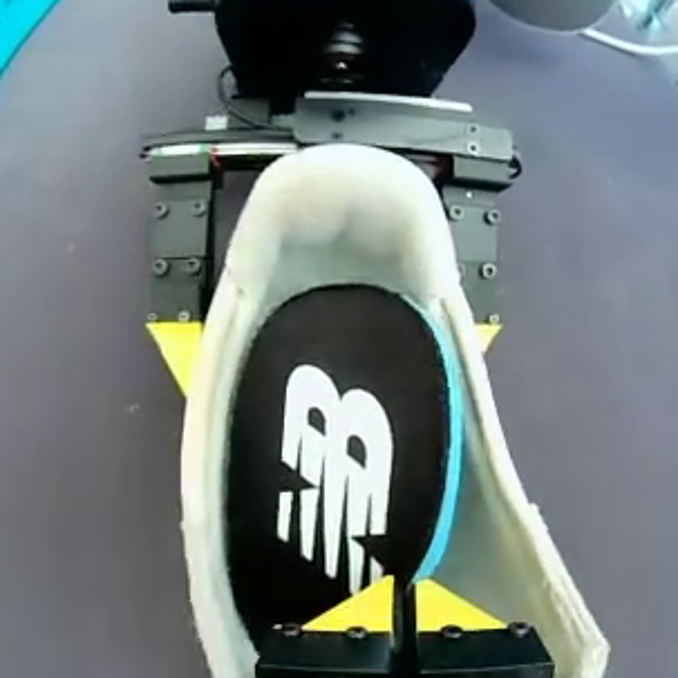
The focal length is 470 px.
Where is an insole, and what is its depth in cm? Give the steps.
Location: (345, 426)
Opposite edges: (229, 460), (459, 475)
Size in pixels = sqrt((459 - 229)^2 + (475 - 460)^2) = 230 px
True size ≈ 5.4 cm
Depth = focal length * true size / size in pixels = 470 * 5.4 / 230 = 11.0 cm
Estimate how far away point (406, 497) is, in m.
0.109
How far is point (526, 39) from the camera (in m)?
0.319
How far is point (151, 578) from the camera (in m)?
0.155
